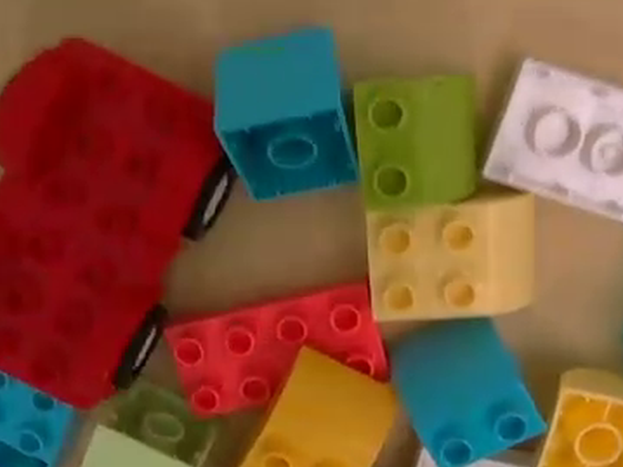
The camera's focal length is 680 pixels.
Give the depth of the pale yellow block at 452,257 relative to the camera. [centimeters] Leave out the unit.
18.1
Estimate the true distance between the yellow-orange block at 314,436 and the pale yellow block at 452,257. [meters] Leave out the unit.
0.063
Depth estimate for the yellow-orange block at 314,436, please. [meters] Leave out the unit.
0.188
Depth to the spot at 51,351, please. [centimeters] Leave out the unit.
19.0
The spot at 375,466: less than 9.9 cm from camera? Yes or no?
No
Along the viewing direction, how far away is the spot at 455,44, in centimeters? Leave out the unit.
18.9
